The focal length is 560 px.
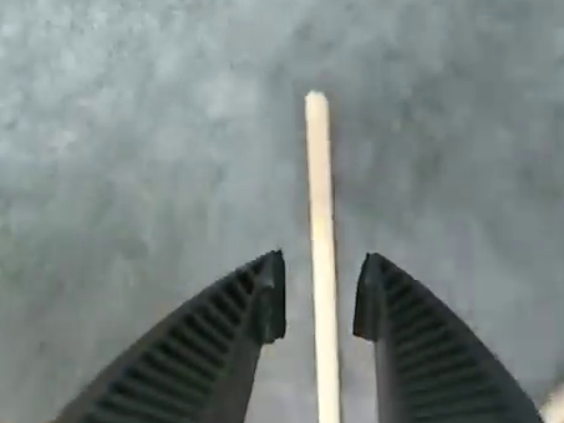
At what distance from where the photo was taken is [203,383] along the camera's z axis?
9.3cm

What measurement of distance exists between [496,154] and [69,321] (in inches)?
5.24

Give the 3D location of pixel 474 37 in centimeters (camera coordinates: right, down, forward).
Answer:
(5.1, -4.6, 14.4)

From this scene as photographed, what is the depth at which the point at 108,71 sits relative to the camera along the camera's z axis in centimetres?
17.2

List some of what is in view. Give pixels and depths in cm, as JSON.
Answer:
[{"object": "single chopstick", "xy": [316, 167], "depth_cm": 15.5}]

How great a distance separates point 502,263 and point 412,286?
4.0 centimetres

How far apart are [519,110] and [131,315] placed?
4.89 inches

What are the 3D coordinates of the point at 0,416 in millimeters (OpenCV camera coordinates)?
(-86, 63, 185)

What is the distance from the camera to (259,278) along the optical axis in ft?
0.394

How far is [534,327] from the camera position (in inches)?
5.59

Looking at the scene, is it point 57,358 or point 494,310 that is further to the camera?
point 57,358

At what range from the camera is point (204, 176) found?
16.4 cm

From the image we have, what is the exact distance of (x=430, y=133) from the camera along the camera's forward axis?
14.7 cm

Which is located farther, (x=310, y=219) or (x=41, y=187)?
(x=41, y=187)

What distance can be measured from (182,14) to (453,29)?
79mm

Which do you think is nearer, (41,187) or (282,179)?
(282,179)

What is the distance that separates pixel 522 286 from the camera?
142mm

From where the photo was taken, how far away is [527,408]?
8.5 cm
